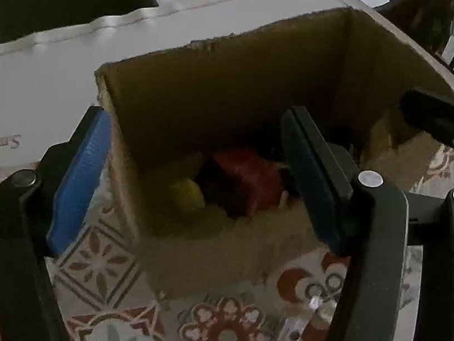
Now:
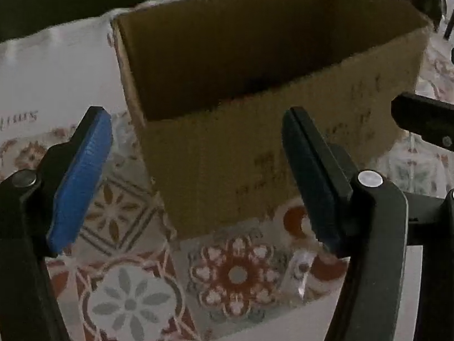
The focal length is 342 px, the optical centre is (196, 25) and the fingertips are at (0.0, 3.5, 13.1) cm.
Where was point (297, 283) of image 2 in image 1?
out of view
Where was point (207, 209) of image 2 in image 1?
[199, 266]
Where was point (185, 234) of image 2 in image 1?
[174, 293]
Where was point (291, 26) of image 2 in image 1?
[299, 71]
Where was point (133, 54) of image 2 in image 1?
[121, 105]
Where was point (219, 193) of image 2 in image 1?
[211, 250]
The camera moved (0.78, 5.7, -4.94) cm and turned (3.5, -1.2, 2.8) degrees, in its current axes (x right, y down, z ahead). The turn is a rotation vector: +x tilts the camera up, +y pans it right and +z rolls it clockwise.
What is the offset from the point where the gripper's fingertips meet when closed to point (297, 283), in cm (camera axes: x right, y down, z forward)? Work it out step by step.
In image 1: out of view, so can't triangulate
Estimated depth ≈ 19.5 cm
Right of the camera ≈ 7.7 cm
Down from the camera ≈ 19.5 cm
Offset = (right, down, depth) - fingertips = (7.7, 19.5, 19.5) - (0.0, 3.5, 13.1) = (7.7, 16.0, 6.4) cm
Is that point where the fingertips would close? no
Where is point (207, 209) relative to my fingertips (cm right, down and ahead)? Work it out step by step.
In image 1: (199, 266)
Lens distortion: too large to triangulate
Estimated depth ≈ 23.3 cm
Right of the camera ≈ 0.9 cm
Down from the camera ≈ 13.9 cm
Offset = (right, down, depth) - fingertips = (0.9, 13.9, 23.3) - (0.0, 3.5, 13.1) = (0.9, 10.4, 10.2) cm
Is that point where the fingertips would close? no
